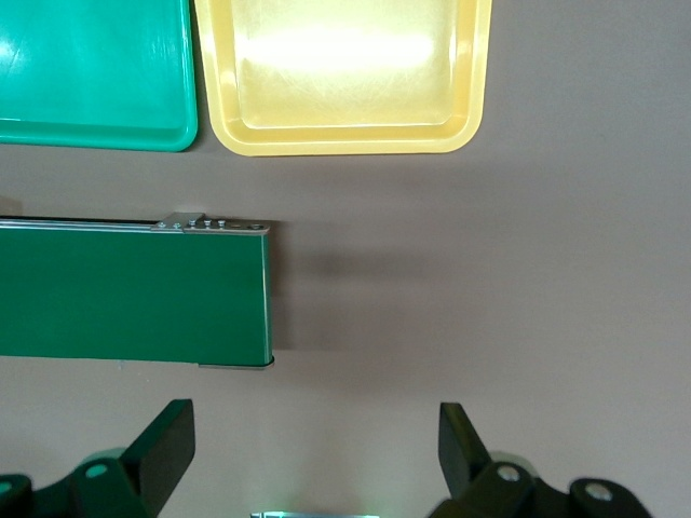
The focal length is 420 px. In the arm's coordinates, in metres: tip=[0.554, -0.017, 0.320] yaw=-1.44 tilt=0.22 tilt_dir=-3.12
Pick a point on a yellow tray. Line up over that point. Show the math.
Yellow tray: pixel (308, 76)
Spot straight below the gripper: (342, 220)
Error right in the picture ≈ -0.033 m
Error up in the picture ≈ 0.150 m
Picture right, in the arm's axes = (cos(yaw), sin(yaw)) = (cos(-1.44), sin(-1.44)) = (0.130, -0.991)
Picture up, in the arm's axes = (-sin(yaw), cos(yaw)) = (0.991, 0.130)
Move = error right × picture right + error up × picture up = -0.033 × (0.130, -0.991) + 0.150 × (0.991, 0.130) = (0.144, 0.052) m
New position = tip + move = (0.554, -0.017) + (0.144, 0.052) = (0.698, 0.035) m
Length of the move = √(0.144² + 0.052²) = 0.153 m
Already lined up (within 0.02 m)? 0.153 ≥ 0.02, so no
